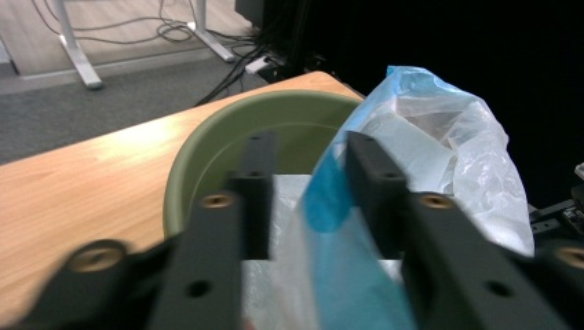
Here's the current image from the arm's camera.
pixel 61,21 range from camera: 142.6 cm.
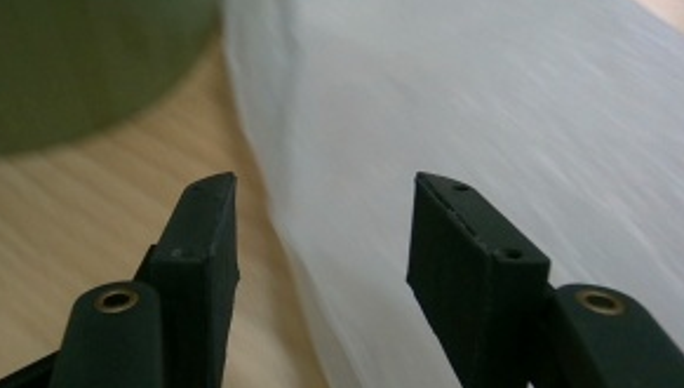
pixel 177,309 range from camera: 7.0 cm.
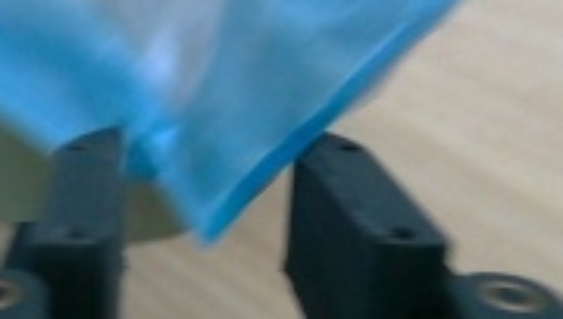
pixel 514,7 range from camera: 37.1 cm.
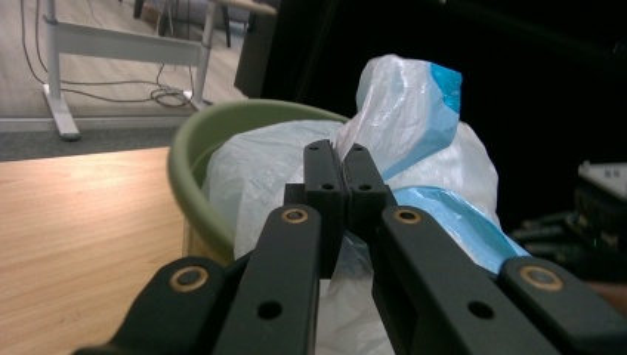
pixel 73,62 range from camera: 197.4 cm.
